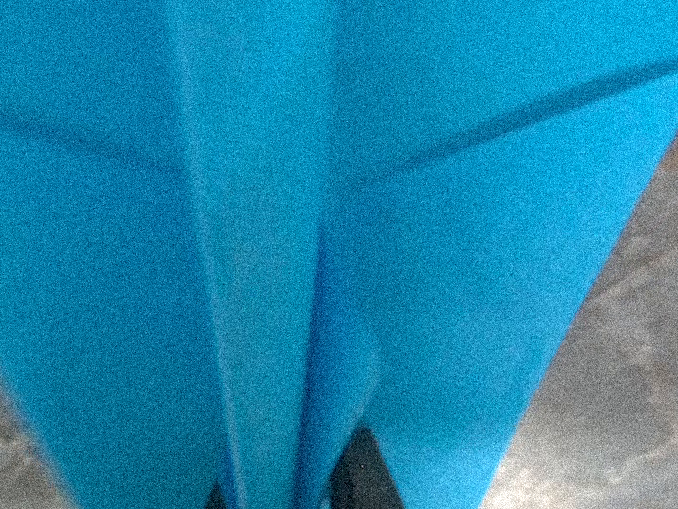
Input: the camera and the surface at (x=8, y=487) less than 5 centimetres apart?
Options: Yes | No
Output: No
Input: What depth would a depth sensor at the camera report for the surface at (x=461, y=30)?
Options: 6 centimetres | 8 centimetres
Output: 8 centimetres
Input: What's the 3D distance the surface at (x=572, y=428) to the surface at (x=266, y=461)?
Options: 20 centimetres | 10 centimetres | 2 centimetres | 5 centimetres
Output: 5 centimetres
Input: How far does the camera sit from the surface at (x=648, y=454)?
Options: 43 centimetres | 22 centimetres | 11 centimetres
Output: 11 centimetres
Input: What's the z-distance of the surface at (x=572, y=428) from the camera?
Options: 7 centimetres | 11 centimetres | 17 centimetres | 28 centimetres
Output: 11 centimetres
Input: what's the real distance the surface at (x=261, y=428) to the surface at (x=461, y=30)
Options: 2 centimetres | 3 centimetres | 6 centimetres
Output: 6 centimetres
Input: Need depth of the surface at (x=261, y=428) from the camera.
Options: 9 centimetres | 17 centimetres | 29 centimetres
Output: 9 centimetres
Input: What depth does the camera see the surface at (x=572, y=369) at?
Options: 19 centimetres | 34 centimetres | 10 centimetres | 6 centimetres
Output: 10 centimetres
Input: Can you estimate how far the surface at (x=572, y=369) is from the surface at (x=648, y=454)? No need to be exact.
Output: 2 centimetres
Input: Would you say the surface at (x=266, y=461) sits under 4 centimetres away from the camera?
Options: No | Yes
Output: No
